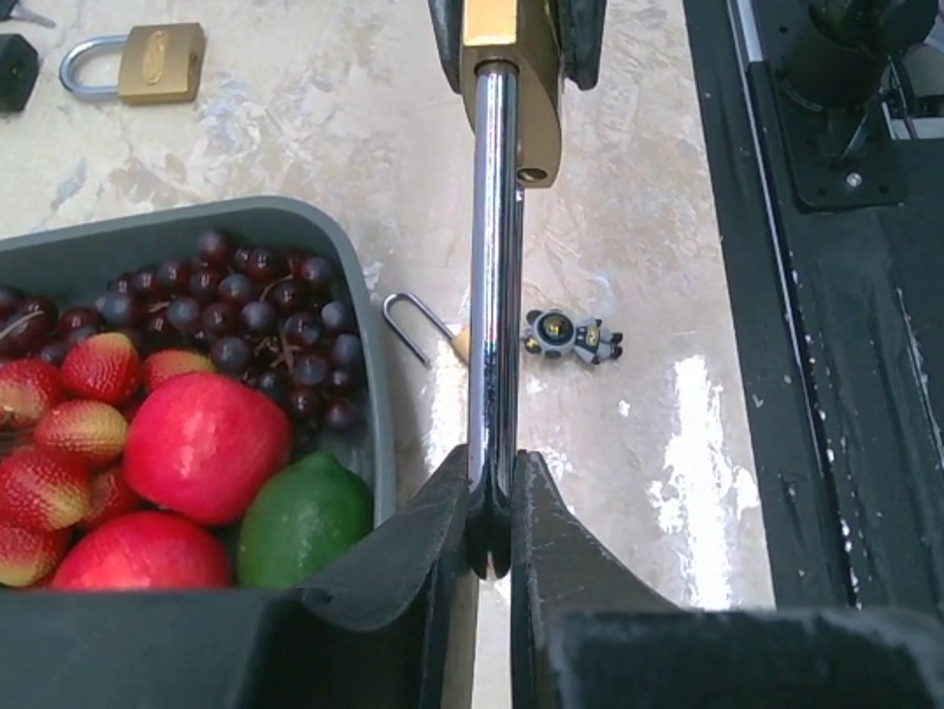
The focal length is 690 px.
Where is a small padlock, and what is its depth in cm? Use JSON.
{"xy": [164, 57], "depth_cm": 49.1}
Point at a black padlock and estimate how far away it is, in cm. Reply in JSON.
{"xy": [0, 65], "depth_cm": 47.7}
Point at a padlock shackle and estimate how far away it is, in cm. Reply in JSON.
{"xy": [113, 41], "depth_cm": 51.3}
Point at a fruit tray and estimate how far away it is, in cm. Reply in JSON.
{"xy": [65, 267], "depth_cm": 39.6}
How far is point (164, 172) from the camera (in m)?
0.47
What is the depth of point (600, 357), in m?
0.40
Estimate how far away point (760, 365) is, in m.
0.41
